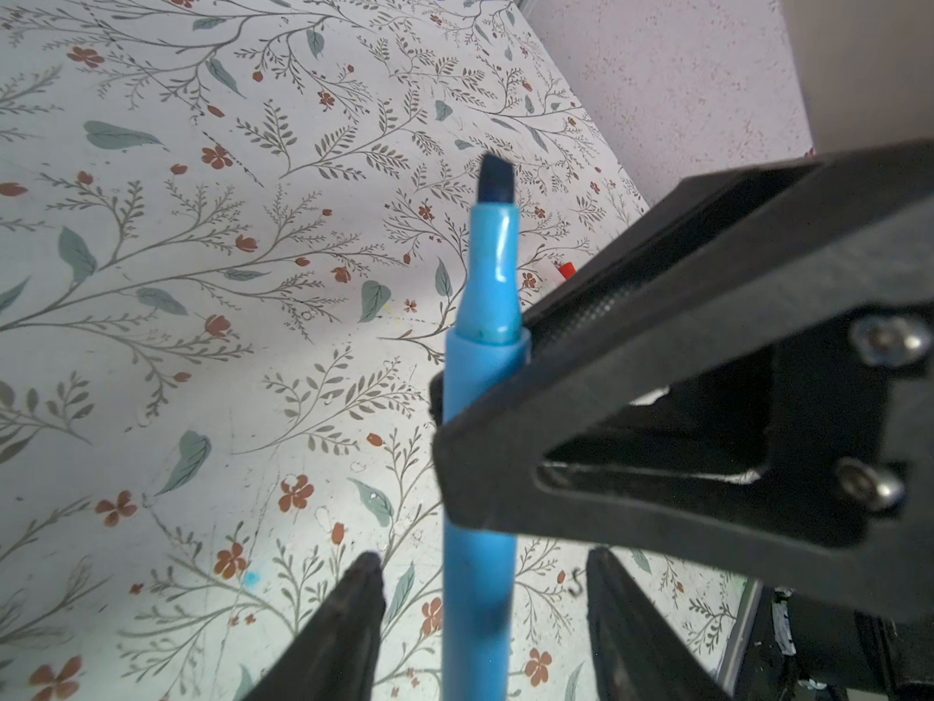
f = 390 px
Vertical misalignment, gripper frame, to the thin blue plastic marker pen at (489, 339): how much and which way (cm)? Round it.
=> 5cm up relative to the gripper axis.
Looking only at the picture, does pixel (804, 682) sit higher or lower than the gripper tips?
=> Pixel (804, 682) is lower in the picture.
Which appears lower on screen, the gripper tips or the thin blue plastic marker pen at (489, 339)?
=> In the frame, the gripper tips appear lower than the thin blue plastic marker pen at (489, 339).
